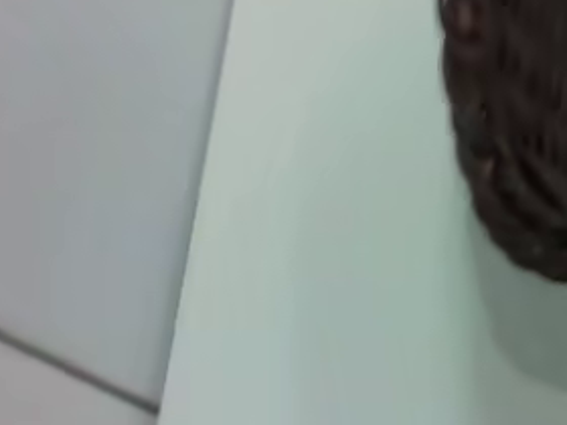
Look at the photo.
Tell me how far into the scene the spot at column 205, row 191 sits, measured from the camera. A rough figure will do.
Roughly 51 centimetres from the viewpoint.

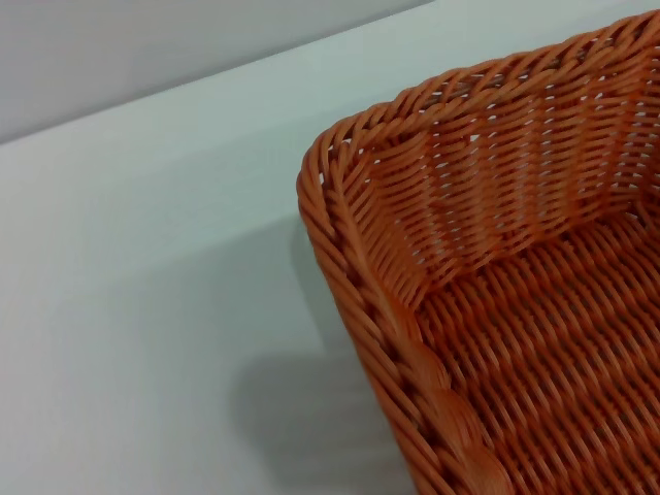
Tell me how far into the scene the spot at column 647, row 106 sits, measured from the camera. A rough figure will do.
Roughly 28 centimetres from the viewpoint.

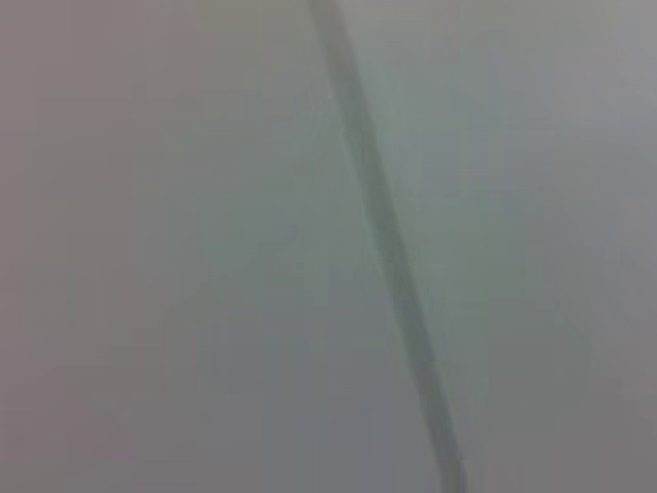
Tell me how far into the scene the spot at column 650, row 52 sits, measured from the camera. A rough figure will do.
Roughly 32 centimetres from the viewpoint.

